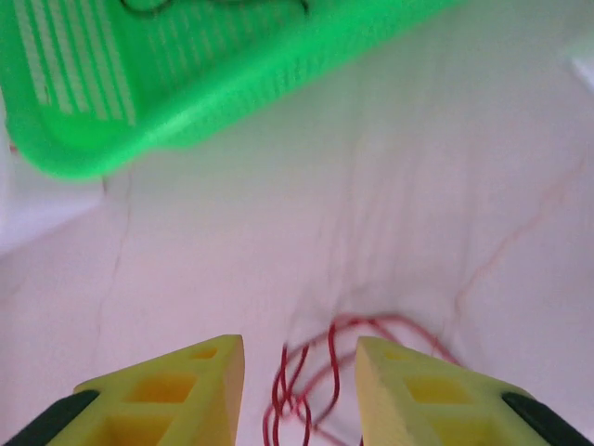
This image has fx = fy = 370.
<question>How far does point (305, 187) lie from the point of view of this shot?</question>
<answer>I'd estimate 24.8 cm.</answer>
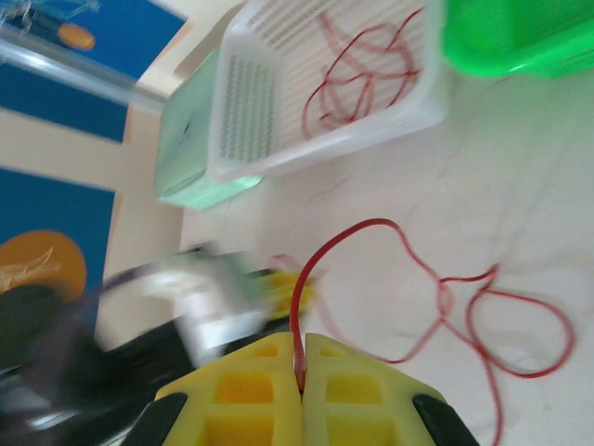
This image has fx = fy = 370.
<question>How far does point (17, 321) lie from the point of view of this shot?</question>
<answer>I'd estimate 19.0 cm.</answer>
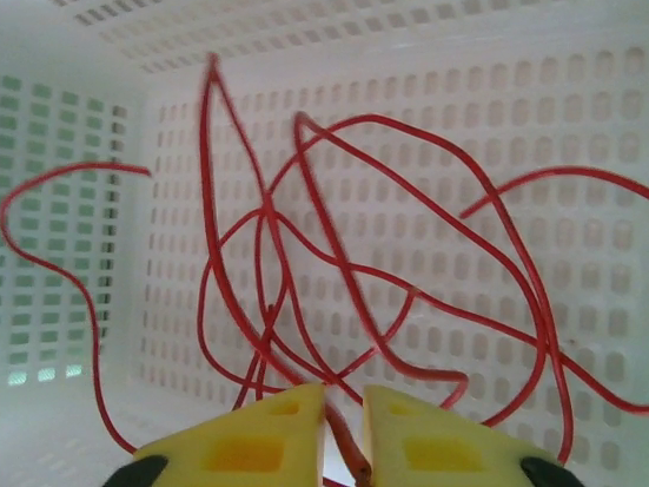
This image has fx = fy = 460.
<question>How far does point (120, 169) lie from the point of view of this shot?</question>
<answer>I'd estimate 28.1 cm.</answer>
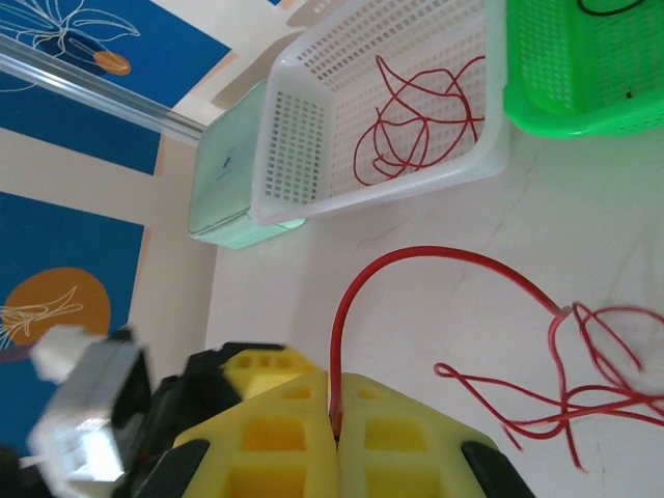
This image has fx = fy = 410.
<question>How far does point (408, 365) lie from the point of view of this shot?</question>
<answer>I'd estimate 44.0 cm.</answer>
